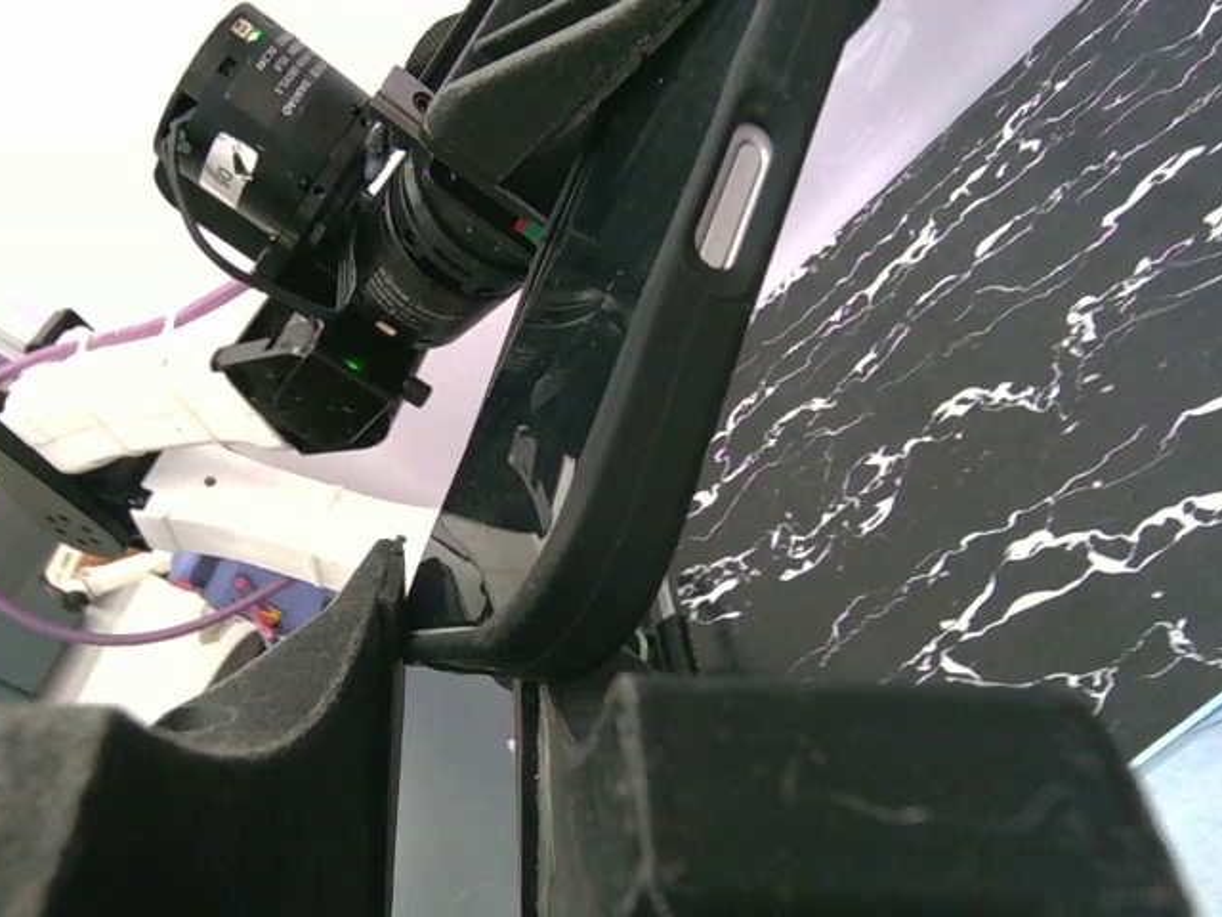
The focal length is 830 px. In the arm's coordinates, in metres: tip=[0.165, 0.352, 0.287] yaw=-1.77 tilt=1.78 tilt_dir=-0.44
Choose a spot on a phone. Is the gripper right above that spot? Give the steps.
Phone: pixel (552, 545)
Spot straight below the gripper: below the image
Offset right in the image ≈ 0.037 m
Offset up in the image ≈ -0.046 m (measured in the arm's xy plane; from this camera angle, the point appears above the landing spot)
Image right, in the arm's axes = (cos(yaw), sin(yaw)) = (cos(-1.77), sin(-1.77)) = (-0.198, -0.980)
Image up, in the arm's axes = (-sin(yaw), cos(yaw)) = (0.980, -0.198)
Move = offset right × image right + offset up × image up = 0.037 × (-0.198, -0.980) + (-0.046) × (0.980, -0.198) = (-0.052, -0.027) m
New position = tip + move = (0.165, 0.352) + (-0.052, -0.027) = (0.113, 0.325) m
Length of the move = √((-0.052)² + (-0.027)²) = 0.059 m
Lined up (within 0.02 m)? 0.059 ≥ 0.02, so no
